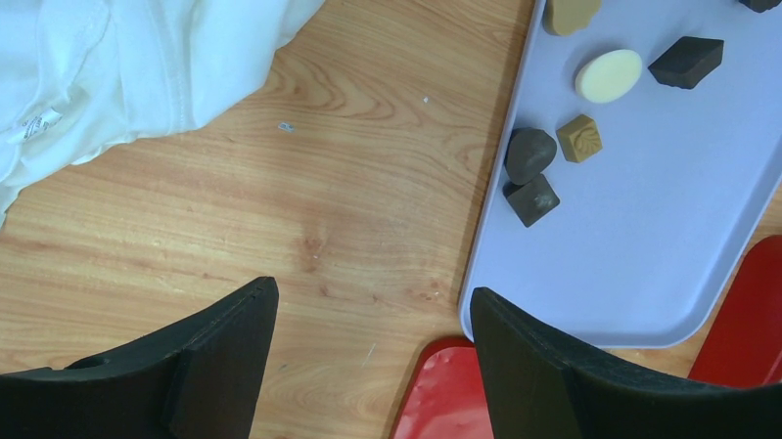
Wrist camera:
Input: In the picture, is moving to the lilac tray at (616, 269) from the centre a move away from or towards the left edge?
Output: Away from.
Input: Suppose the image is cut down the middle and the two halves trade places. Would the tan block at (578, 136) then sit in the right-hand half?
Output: No.
